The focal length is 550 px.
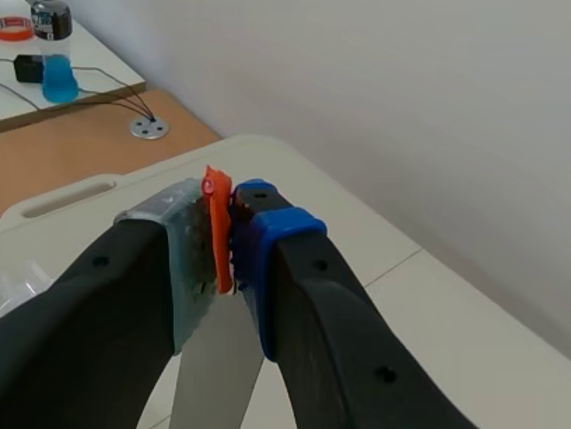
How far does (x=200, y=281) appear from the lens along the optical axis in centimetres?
12.2

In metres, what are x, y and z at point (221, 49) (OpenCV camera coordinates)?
(-0.113, -0.292, 0.958)

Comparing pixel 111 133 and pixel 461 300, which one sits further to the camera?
pixel 111 133

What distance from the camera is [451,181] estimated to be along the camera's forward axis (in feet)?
2.333

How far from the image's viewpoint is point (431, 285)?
0.561m

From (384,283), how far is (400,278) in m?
0.022

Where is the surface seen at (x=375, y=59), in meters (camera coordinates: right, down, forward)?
(0.120, -0.206, 0.723)

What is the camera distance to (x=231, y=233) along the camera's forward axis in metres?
0.122

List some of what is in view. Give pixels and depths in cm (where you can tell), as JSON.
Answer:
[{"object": "plate", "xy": [210, 411]}, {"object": "small bottle", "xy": [55, 60], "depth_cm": 104.4}]

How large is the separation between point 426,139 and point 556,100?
0.177 metres

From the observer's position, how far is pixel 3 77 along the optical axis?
1.095 meters

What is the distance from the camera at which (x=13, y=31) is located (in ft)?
4.031

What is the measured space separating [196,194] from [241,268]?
0.061 feet

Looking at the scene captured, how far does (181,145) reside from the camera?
1.037 m

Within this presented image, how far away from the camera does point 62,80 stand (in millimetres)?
1065

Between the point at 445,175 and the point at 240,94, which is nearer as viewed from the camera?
the point at 445,175

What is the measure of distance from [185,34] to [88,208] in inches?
22.09

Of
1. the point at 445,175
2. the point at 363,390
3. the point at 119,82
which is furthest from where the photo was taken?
the point at 119,82
